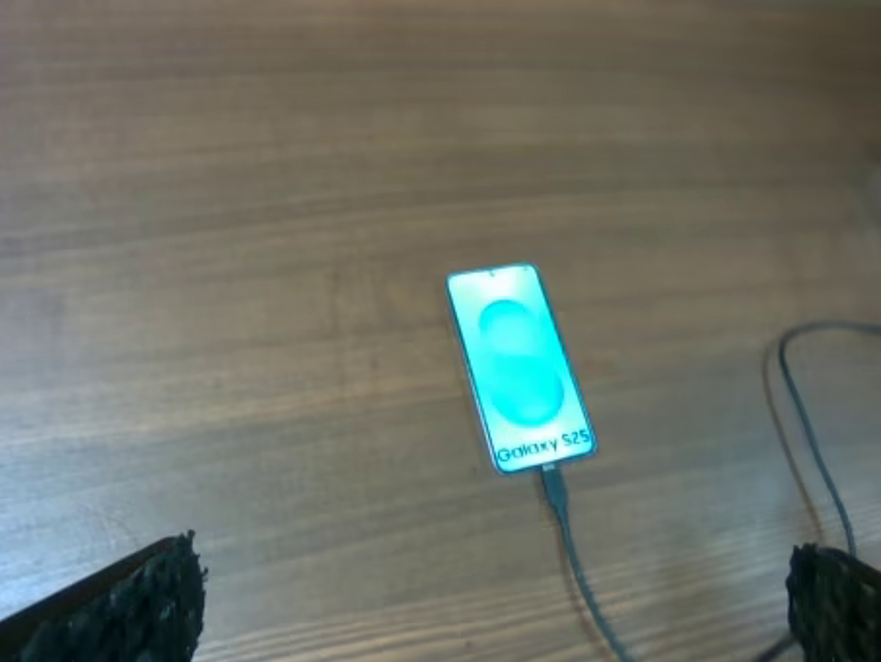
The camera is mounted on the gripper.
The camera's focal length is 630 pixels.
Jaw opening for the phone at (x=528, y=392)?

7.0 cm

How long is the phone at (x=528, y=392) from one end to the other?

14.5 cm

